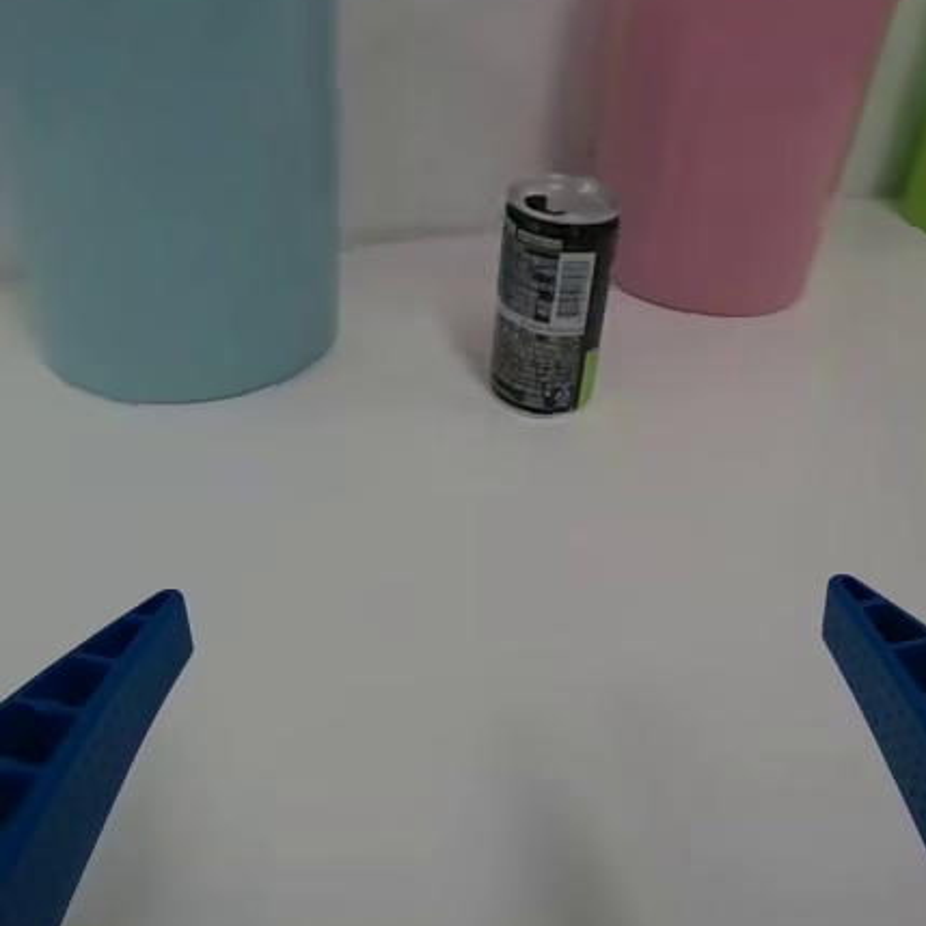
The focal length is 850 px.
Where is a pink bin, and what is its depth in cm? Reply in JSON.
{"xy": [747, 96], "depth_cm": 44.2}
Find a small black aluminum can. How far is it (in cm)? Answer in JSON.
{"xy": [553, 294], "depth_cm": 37.5}
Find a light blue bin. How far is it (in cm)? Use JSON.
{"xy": [171, 104], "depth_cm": 31.8}
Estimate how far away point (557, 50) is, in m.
0.540
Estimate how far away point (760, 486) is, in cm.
37.1
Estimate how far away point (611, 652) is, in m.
0.282
